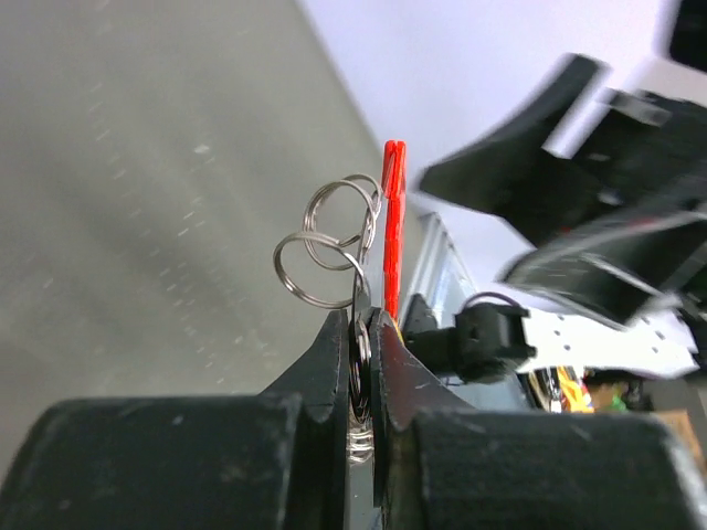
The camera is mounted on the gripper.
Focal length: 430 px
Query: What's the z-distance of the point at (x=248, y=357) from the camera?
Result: approximately 354 millimetres
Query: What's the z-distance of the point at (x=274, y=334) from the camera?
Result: approximately 384 millimetres
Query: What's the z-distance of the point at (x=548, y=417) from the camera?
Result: approximately 33 millimetres
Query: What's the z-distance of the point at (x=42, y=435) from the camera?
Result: approximately 34 millimetres
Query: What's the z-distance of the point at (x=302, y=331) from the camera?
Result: approximately 417 millimetres
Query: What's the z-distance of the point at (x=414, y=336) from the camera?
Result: approximately 562 millimetres
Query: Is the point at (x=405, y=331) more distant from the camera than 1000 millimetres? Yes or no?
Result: no
